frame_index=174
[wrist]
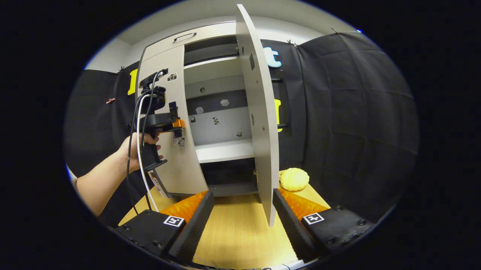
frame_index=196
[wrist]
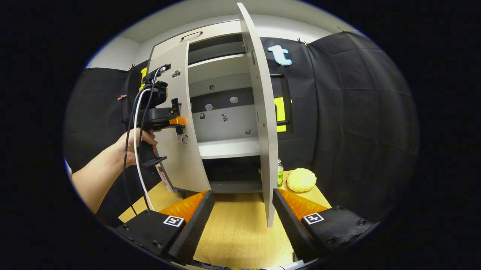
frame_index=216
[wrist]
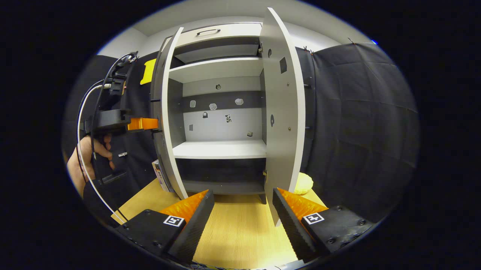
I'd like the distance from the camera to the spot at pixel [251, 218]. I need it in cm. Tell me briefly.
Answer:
Looks like 42.8 cm.
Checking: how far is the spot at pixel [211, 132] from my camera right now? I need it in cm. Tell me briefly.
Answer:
About 73.1 cm.
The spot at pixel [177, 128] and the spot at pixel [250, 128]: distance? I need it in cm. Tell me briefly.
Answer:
Roughly 43.9 cm in a straight line.
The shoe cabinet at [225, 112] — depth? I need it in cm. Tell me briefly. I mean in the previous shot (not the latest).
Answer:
Around 70.1 cm.
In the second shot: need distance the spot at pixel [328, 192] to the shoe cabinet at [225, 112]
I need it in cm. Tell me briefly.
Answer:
Somewhere around 123.3 cm.
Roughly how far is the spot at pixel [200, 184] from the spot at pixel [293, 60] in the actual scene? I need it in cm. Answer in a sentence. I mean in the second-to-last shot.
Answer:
That's roughly 124.3 cm.
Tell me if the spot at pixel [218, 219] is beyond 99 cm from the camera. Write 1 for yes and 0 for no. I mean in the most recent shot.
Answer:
0
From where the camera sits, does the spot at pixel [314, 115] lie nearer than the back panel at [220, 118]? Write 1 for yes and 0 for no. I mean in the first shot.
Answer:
0
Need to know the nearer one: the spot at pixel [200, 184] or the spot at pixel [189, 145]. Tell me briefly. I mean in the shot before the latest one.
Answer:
Looks like the spot at pixel [189, 145].
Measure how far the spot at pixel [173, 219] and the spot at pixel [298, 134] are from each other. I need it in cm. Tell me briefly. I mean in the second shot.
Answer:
Just about 100.4 cm.
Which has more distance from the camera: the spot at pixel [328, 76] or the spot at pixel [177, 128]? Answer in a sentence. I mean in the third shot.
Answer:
The spot at pixel [328, 76] sits farther back.
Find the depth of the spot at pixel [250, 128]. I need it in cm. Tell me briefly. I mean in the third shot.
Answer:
Close to 72.5 cm.
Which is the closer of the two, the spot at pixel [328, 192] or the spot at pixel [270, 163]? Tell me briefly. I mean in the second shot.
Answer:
The spot at pixel [270, 163], by the look of it.
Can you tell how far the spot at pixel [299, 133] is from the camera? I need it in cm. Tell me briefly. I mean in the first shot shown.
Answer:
98.5 cm from the camera.
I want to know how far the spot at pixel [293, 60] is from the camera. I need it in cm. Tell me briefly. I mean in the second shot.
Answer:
Roughly 78.3 cm from the viewpoint.
